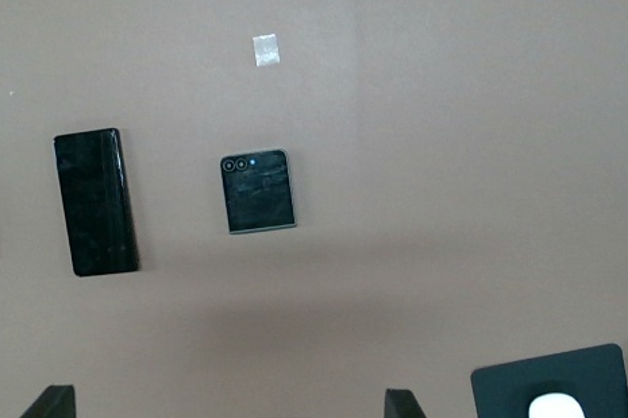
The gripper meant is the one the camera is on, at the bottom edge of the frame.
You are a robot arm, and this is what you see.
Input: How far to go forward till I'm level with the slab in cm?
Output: Looks like 40.3 centimetres.
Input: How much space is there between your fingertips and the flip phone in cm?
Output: It's 39.8 centimetres.
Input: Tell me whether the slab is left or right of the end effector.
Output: Left, that's it.
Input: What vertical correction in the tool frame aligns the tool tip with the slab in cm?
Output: 2.5 centimetres up in the wrist view.
